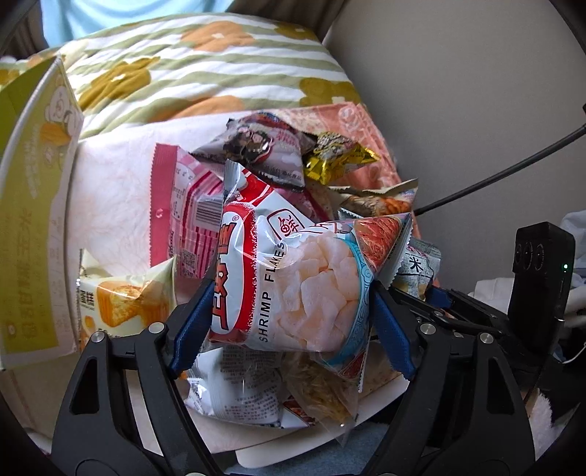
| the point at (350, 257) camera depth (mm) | 103 |
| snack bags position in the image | (293, 278) |
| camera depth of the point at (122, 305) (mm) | 126 |
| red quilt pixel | no red quilt in view |
